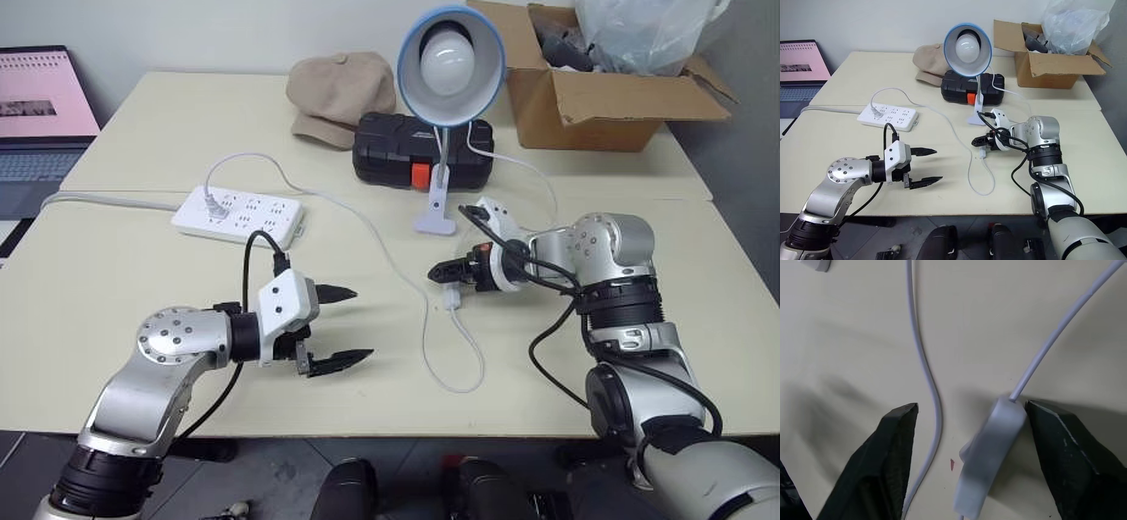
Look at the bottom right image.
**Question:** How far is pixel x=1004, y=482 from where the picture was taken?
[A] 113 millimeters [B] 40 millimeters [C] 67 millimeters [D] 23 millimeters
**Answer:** A

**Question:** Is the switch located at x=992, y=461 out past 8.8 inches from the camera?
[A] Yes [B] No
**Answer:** B

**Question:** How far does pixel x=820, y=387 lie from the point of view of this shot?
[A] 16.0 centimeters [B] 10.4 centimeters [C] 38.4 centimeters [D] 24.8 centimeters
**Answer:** D

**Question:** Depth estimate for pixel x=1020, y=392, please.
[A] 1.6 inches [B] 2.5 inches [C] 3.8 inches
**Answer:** C

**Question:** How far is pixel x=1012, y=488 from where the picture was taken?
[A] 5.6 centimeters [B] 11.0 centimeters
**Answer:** B

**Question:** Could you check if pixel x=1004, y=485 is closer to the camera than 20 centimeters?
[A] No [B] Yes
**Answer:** B

